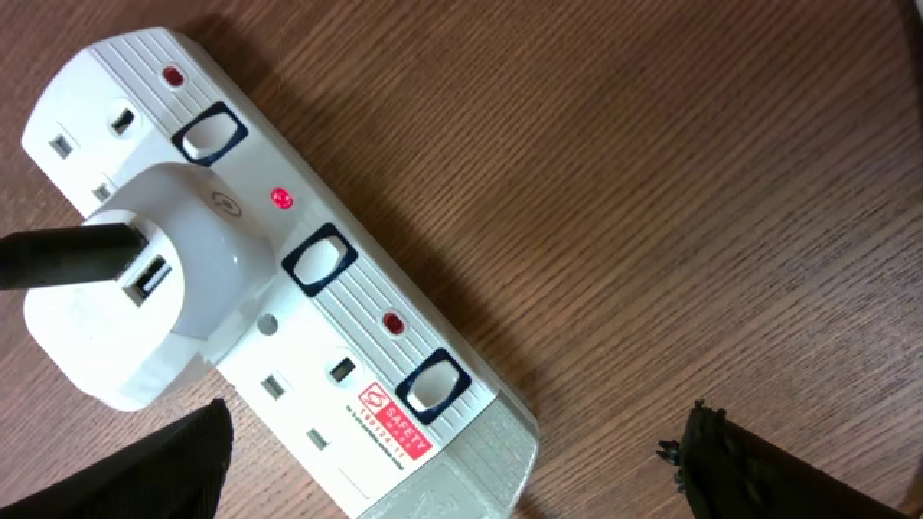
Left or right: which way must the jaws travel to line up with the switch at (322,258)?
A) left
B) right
A
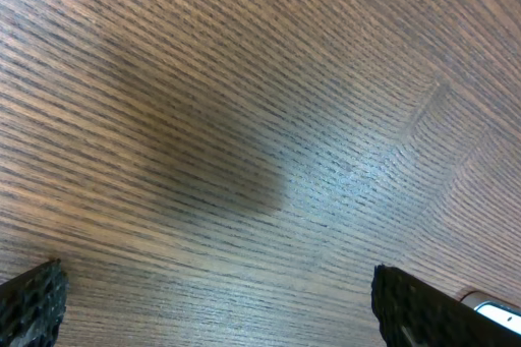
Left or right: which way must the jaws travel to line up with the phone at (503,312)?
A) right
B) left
A
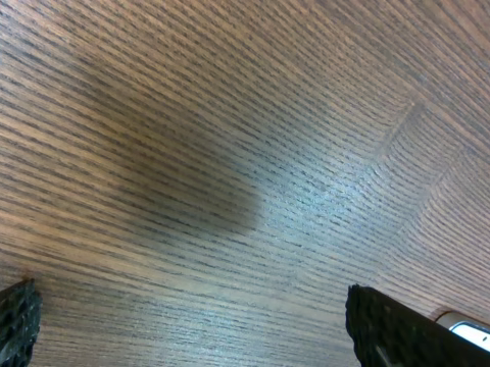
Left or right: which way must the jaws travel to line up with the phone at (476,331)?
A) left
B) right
B
